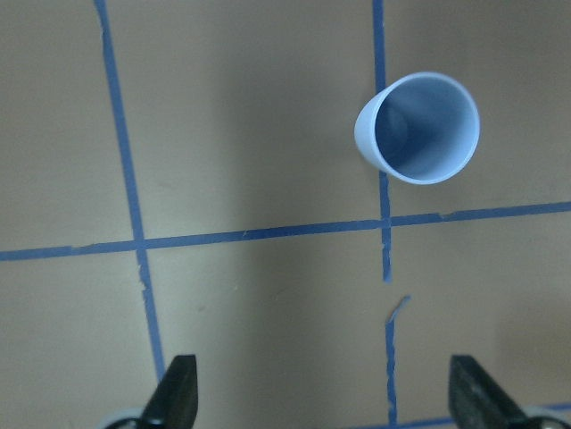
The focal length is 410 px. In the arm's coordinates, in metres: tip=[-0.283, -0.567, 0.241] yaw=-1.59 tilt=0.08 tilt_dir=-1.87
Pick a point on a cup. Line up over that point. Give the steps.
Cup: pixel (417, 130)
Where the gripper would land: (283, 241)
Gap right in the picture: about 0.124 m
Gap up in the picture: about 0.104 m
Picture right, in the arm's axes = (cos(yaw), sin(yaw)) = (cos(-1.59), sin(-1.59)) = (-0.019, -1.000)
Picture up, in the arm's axes = (-sin(yaw), cos(yaw)) = (1.000, -0.019)
Move = gap right * picture right + gap up * picture up = 0.124 * (-0.019, -1.000) + 0.104 * (1.000, -0.019) = (0.102, -0.126) m
Goal = tip + move = (-0.283, -0.567) + (0.102, -0.126) = (-0.181, -0.693) m
Distance to move = sqrt(0.102^2 + (-0.126)^2) = 0.162 m
Already lined up (within 0.02 m)? 0.162 >= 0.02, so no
